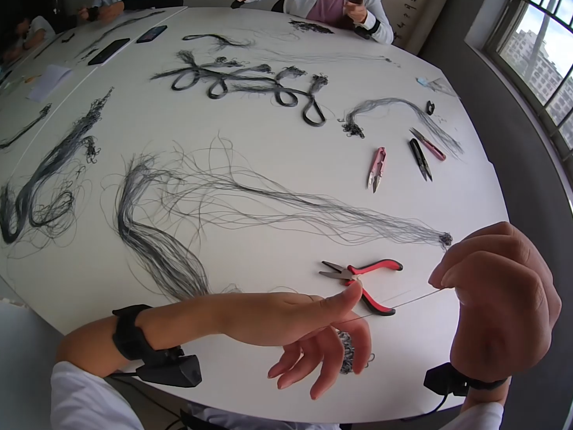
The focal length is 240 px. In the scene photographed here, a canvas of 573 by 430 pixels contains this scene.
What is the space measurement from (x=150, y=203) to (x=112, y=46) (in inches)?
28.13

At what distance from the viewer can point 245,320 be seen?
14.6cm

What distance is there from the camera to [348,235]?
33.2 cm

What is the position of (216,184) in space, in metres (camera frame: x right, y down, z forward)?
(-0.100, -0.043, 0.330)

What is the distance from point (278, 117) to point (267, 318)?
0.354m

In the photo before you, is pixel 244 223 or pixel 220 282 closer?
pixel 220 282

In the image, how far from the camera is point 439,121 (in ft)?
1.773

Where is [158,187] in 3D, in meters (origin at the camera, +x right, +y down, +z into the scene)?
(-0.184, -0.039, 0.311)

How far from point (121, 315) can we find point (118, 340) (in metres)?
0.025

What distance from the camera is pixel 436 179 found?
0.415 m

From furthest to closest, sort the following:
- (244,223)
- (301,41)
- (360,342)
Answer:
(301,41), (244,223), (360,342)

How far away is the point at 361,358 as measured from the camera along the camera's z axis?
0.154 meters

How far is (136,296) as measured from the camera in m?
0.246

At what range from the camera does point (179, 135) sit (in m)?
0.359

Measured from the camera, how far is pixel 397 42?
50.21 inches

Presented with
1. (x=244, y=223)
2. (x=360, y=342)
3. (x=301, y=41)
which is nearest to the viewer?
(x=360, y=342)

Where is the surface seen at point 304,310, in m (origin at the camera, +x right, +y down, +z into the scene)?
(0.012, 0.061, 0.147)

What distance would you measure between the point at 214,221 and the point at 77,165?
29.2cm

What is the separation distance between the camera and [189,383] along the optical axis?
17.4 centimetres

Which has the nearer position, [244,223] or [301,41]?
[244,223]

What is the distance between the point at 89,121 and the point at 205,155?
0.295 m

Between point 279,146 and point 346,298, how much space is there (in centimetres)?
28.3
